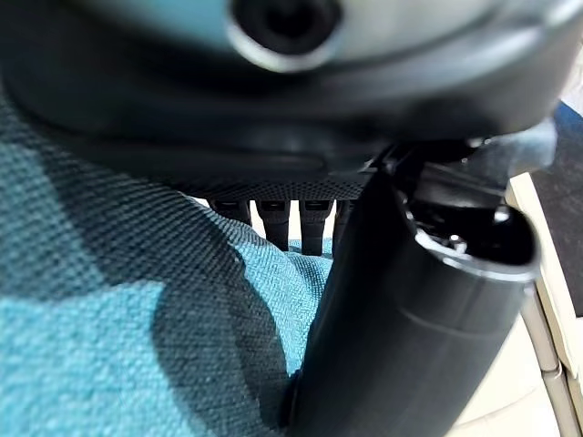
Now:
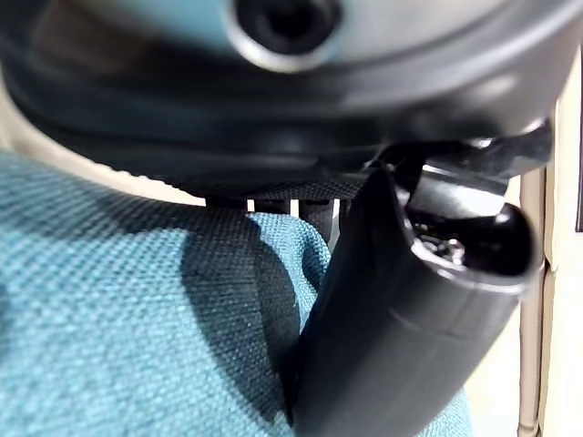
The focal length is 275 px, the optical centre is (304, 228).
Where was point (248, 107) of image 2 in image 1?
on the gripper
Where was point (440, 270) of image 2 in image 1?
moved
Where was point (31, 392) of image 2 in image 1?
out of view
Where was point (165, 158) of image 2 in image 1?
on the gripper
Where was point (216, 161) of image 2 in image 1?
on the gripper
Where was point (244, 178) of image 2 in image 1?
on the gripper
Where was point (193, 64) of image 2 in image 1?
on the gripper
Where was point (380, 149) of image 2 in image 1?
on the gripper
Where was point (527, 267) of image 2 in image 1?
on the gripper
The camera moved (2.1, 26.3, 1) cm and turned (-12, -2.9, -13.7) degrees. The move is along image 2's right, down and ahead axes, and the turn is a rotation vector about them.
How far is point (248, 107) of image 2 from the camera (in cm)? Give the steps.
Match in image 1: it moves with the camera, so can't triangulate
Depth by eye ~ 5.2 cm
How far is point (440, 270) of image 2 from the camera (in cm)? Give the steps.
Match in image 1: it moved, so can't triangulate
Depth by eye ~ 5.7 cm
